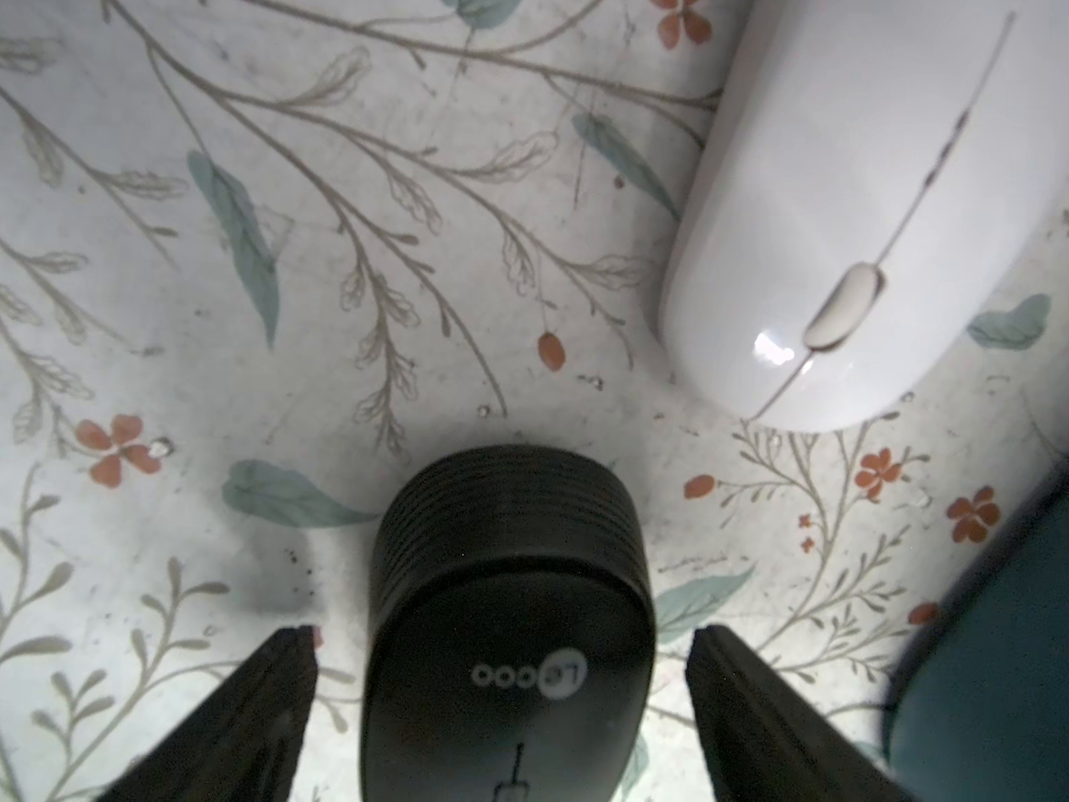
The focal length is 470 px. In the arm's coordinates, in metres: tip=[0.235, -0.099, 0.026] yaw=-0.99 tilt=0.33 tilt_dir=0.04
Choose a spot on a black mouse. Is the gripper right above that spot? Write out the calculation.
Black mouse: at (507, 661)
Where the gripper would land: (496, 650)
Gap right in the picture ≈ 0.000 m
Gap up in the picture ≈ 0.009 m (as if seen from straight overhead; perspective puts the point's pixel below the landing spot)
Picture right, in the arm's axes = (cos(yaw), sin(yaw)) = (cos(-0.99), sin(-0.99)) = (0.549, -0.836)
Picture up, in the arm's axes = (-sin(yaw), cos(yaw)) = (0.836, 0.549)
Move = gap right × picture right + gap up × picture up = 0.000 × (0.549, -0.836) + 0.009 × (0.836, 0.549) = (0.008, 0.005) m
New position = tip + move = (0.235, -0.099) + (0.008, 0.005) = (0.243, -0.094) m
Distance to move = √(0.008² + 0.005²) = 0.009 m
Lined up (within 0.02 m)? 0.009 < 0.02, so yes
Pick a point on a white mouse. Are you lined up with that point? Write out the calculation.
White mouse: at (867, 209)
Where the gripper would land: (496, 650)
Gap right in the picture ≈ 0.061 m
Gap up in the picture ≈ 0.080 m
Picture right, in the arm's axes = (cos(yaw), sin(yaw)) = (cos(-0.99), sin(-0.99)) = (0.549, -0.836)
Picture up, in the arm's axes = (-sin(yaw), cos(yaw)) = (0.836, 0.549)
Move = gap right × picture right + gap up × picture up = 0.061 × (0.549, -0.836) + 0.080 × (0.836, 0.549) = (0.100, -0.007) m
New position = tip + move = (0.235, -0.099) + (0.100, -0.007) = (0.335, -0.106) m
Distance to move = √(0.100² + (-0.007)²) = 0.100 m
Lined up (within 0.02 m)? 0.100 ≥ 0.02, so no
